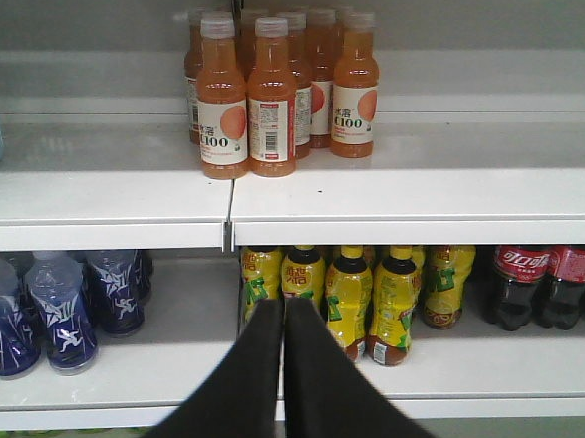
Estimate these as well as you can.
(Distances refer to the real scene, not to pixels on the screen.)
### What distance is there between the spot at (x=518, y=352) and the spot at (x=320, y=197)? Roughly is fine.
44 centimeters

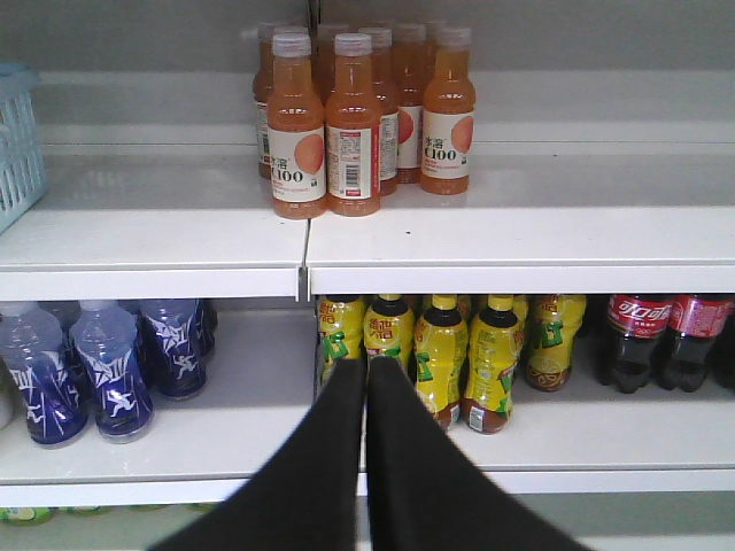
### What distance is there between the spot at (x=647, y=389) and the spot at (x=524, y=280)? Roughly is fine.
40 centimeters

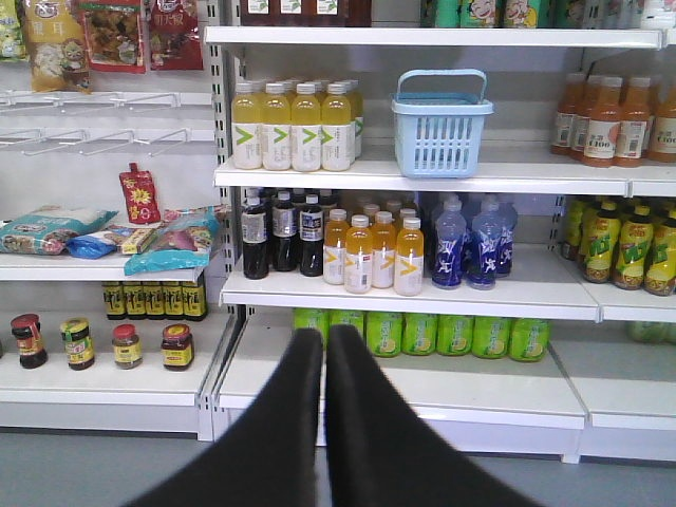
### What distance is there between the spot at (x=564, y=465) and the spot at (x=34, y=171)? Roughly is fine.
163 centimeters

